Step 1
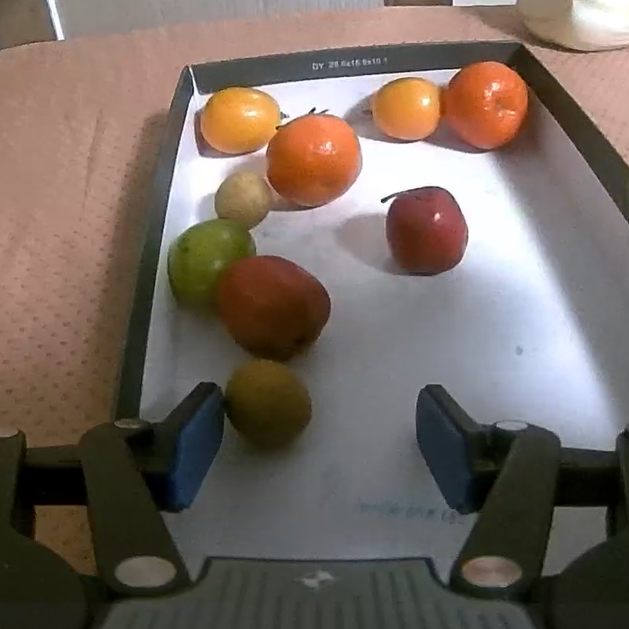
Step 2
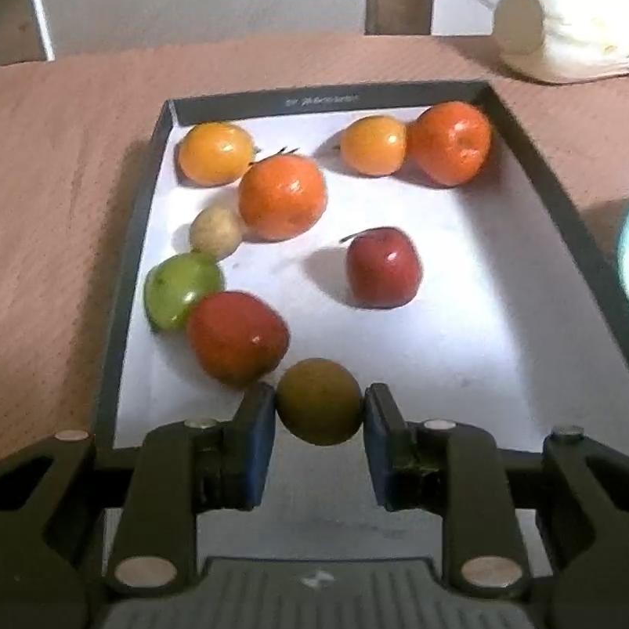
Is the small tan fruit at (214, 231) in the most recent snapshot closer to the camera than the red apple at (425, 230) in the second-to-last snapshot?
No
